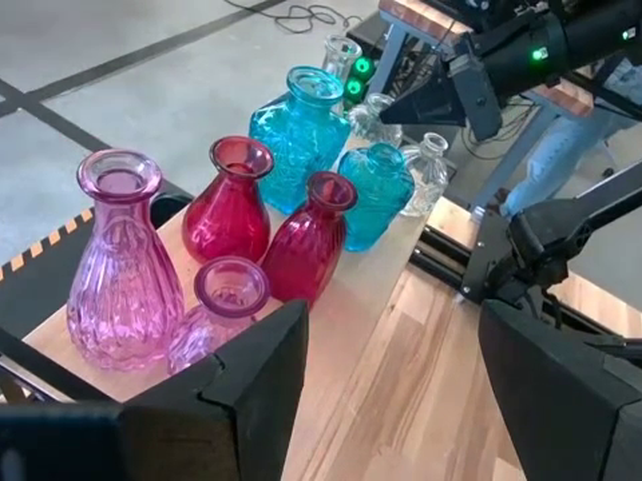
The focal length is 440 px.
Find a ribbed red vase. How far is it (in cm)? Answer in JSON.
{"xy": [300, 262], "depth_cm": 31.8}
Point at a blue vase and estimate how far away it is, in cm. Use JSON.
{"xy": [297, 127], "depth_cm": 34.9}
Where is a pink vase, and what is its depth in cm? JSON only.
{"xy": [125, 302], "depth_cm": 24.2}
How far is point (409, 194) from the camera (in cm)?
38.1
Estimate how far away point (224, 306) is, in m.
0.213
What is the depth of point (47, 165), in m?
1.568
